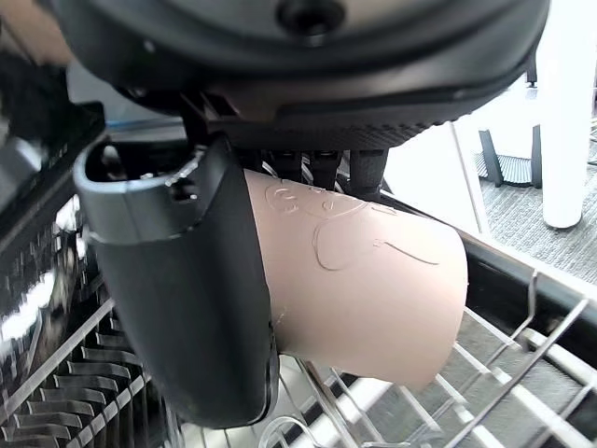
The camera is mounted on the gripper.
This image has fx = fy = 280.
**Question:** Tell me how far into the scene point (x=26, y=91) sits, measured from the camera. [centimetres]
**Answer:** 14.3 centimetres

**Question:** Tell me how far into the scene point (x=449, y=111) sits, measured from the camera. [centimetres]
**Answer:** 5.2 centimetres

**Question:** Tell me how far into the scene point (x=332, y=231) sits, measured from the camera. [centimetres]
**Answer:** 9.0 centimetres

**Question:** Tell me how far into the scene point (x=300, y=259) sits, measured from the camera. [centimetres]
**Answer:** 8.9 centimetres

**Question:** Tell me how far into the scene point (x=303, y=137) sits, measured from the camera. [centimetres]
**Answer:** 7.2 centimetres

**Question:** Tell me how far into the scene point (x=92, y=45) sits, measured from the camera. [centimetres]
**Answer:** 4.2 centimetres

